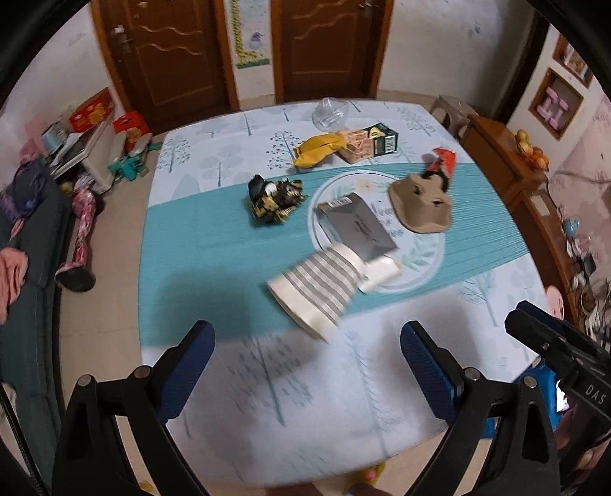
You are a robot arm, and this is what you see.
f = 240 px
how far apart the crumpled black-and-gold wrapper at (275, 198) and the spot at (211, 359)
0.204 metres
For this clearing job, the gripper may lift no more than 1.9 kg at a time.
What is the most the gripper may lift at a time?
1.9 kg
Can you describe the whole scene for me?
A table with a blue and white tree-patterned cover holds a loose group of packaging, including a striped paper cup, a grey packet, a brown pulp tray and crumpled wrappers. Two dark gripper fingers reach in from the bottom of the view. Around the table are brown doors, a dark sofa on the left and wooden furniture on the right.
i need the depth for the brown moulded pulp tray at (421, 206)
0.294 metres
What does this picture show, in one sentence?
It shows a gripper's view of assorted empty packaging on a patterned table in a home.
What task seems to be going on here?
The gripper seems to be about to pick up or clear used packaging from a table.
